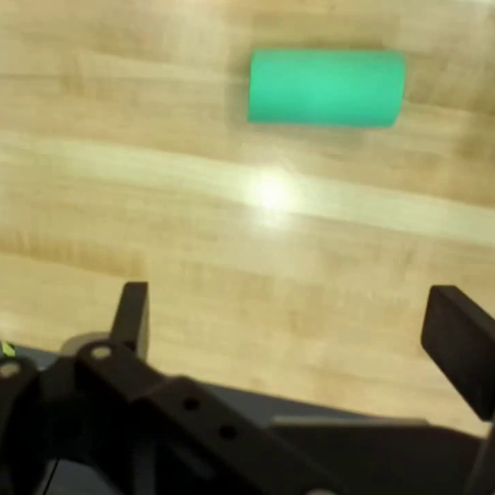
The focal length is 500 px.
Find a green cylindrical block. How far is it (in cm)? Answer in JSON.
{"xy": [315, 86], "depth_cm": 24.5}
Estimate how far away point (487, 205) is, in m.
0.305
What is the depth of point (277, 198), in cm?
32.2
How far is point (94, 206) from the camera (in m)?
0.345
